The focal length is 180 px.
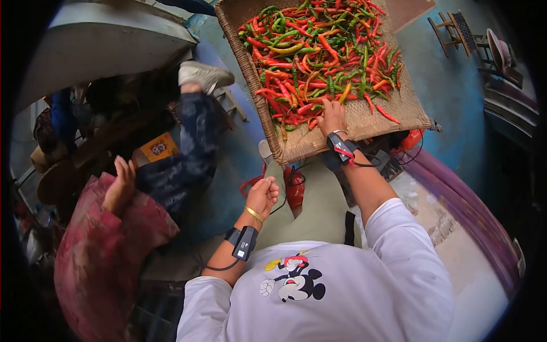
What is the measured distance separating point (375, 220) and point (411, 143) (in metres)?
0.897

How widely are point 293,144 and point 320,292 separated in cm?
44.4

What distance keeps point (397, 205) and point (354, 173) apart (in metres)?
0.112

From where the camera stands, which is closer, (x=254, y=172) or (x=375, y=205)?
(x=375, y=205)

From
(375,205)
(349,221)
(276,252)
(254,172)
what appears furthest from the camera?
(254,172)

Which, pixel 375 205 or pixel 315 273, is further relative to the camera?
pixel 375 205

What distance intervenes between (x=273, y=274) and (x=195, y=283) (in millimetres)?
164

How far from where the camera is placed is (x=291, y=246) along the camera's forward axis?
391 mm

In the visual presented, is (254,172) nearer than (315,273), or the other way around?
(315,273)

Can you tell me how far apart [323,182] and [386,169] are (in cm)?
37.1

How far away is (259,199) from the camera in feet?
1.301

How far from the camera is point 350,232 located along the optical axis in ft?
1.353

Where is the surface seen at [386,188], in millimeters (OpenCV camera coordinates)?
(202, 42, 279)

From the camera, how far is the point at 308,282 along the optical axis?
0.211 meters

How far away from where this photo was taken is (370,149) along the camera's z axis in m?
0.701

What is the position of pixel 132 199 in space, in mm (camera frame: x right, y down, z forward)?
(-349, 80, 309)

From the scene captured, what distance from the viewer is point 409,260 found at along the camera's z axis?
0.495 ft

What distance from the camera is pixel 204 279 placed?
269 millimetres

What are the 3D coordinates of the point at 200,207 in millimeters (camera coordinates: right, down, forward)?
(-574, 310, 1201)

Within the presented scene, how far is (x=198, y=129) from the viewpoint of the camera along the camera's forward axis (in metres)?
0.524

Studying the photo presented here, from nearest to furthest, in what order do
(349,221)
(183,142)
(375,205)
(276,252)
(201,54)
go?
(375,205) < (276,252) < (349,221) < (183,142) < (201,54)

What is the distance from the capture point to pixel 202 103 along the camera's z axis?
51.9 cm

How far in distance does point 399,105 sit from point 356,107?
0.610ft
